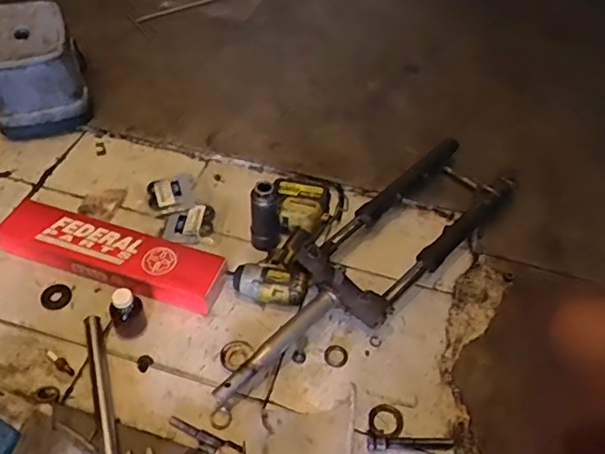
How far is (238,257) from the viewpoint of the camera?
3.517 ft

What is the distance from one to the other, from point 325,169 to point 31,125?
639 mm

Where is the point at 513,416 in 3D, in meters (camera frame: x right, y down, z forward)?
(0.314, 0.282, 0.846)

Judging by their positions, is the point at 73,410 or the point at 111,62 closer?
the point at 73,410

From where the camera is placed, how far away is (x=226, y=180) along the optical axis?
1194 millimetres

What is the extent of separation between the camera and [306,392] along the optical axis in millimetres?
900

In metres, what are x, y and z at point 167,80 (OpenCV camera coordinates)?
(-0.312, -0.338, 1.311)

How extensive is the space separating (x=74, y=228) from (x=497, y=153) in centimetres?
99.7

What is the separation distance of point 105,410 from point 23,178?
0.578 meters

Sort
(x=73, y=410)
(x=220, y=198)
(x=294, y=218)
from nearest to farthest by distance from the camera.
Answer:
(x=73, y=410) → (x=294, y=218) → (x=220, y=198)

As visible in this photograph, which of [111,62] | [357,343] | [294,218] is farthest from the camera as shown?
[111,62]

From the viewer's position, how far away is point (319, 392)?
2.947ft

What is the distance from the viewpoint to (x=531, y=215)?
1.085 meters

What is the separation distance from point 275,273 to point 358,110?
1.854ft

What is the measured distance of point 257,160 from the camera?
1.225m

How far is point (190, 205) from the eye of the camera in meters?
1.136

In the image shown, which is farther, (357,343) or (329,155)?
(329,155)

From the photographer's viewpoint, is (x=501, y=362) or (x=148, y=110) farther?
(x=148, y=110)

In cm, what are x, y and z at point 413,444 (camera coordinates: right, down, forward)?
(16.4, 32.2, 84.1)

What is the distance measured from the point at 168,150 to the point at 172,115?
89 mm

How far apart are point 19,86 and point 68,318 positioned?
50.6 cm

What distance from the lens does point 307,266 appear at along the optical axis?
3.227ft

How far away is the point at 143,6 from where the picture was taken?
1535mm
